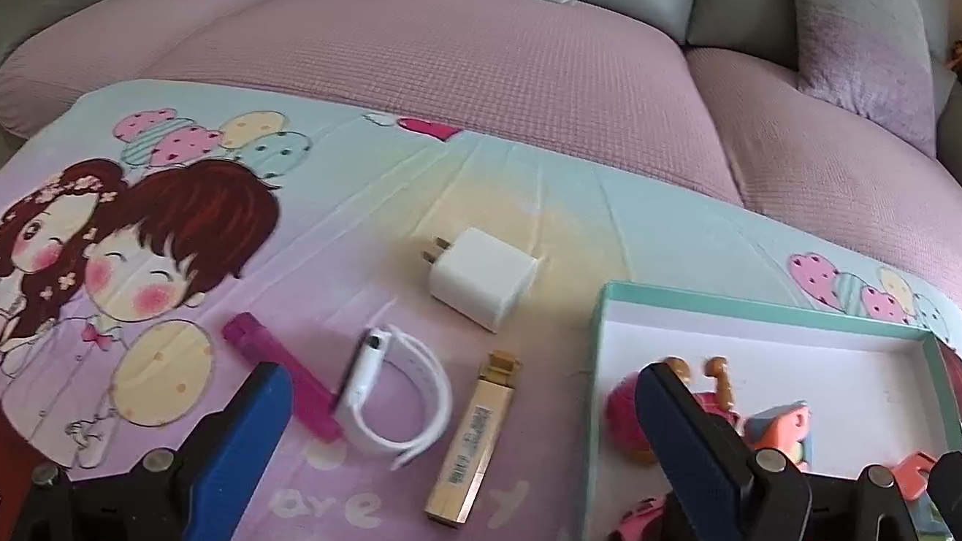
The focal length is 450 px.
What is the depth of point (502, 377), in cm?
19.1
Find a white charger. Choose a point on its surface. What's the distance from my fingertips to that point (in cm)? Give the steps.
Where the fingertips would meet: at (459, 361), depth ≈ 13.1 cm
White charger: at (481, 277), depth ≈ 22.2 cm
Ahead = object depth − fingertip depth = 22.2 − 13.1 = 9.1 cm
Right of the fingertips ≈ 1.0 cm
Down from the fingertips ≈ -1.9 cm
Straight-line distance = √(ahead² + right² + down²) = √(9.1² + 1.0² + (-1.9)²) = 9.3 cm
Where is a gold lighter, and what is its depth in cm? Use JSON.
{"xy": [464, 468], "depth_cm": 16.2}
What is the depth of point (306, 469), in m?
0.17
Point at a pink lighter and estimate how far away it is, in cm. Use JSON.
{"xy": [314, 402], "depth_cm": 18.7}
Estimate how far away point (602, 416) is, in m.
0.19
